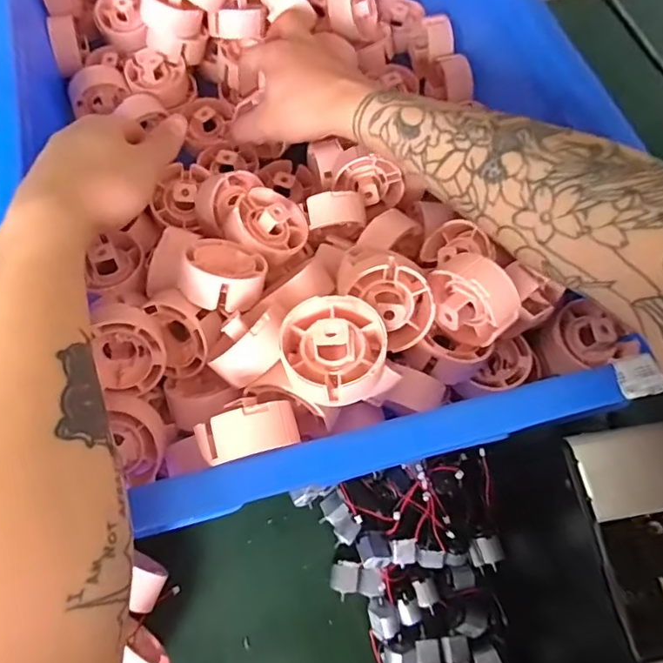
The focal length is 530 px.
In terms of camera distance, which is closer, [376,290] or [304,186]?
[376,290]

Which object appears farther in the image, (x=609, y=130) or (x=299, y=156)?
(x=299, y=156)

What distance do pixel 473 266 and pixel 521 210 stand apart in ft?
0.13

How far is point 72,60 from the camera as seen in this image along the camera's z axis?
0.47 meters

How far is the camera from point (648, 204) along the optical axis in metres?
0.27

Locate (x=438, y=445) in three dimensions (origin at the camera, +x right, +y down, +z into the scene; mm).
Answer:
(62, 67, 323)

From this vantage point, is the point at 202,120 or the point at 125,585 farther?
the point at 202,120

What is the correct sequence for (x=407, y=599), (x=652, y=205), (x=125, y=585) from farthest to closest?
(x=407, y=599) → (x=652, y=205) → (x=125, y=585)

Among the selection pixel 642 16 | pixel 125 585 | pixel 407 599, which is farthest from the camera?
pixel 642 16

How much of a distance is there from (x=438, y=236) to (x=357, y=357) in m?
0.15

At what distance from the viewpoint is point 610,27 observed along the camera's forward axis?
2.061 ft

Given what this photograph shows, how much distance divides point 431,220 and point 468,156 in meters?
0.08

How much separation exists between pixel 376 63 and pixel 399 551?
0.43 m

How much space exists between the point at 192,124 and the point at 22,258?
290 millimetres

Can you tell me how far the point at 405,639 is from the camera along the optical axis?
369mm

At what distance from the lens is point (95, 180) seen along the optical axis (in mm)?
278

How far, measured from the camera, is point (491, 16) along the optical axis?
442 millimetres

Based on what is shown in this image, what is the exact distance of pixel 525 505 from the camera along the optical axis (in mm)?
363

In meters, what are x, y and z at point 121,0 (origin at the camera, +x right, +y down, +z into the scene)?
(-0.200, -0.314, 0.476)

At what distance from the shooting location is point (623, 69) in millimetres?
626

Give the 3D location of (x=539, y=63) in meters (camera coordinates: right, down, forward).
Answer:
(0.153, -0.200, 0.406)

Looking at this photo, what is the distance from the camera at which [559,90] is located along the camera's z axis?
0.40 m

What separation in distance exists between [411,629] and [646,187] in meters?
0.31
